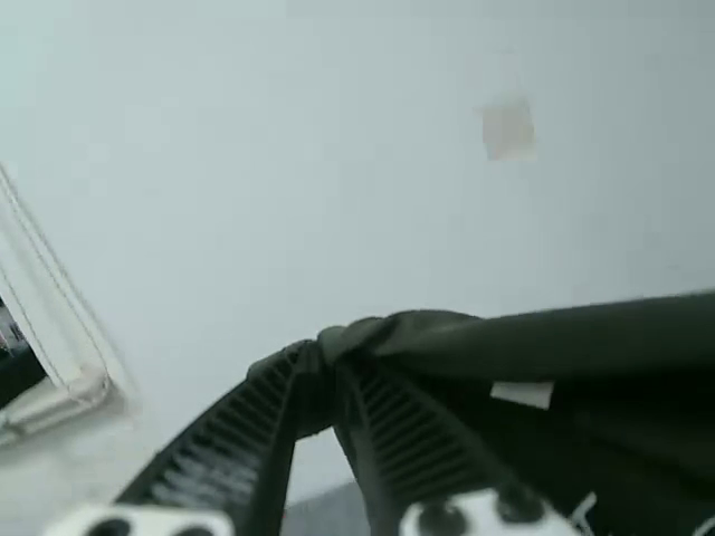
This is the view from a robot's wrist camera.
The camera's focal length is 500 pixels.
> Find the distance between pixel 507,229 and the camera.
62.5 centimetres
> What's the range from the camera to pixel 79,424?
62.2 centimetres
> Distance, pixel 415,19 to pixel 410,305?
33.3 centimetres
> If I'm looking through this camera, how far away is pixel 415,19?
57.6 centimetres
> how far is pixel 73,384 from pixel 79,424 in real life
5.6 centimetres
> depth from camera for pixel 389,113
59.1 centimetres
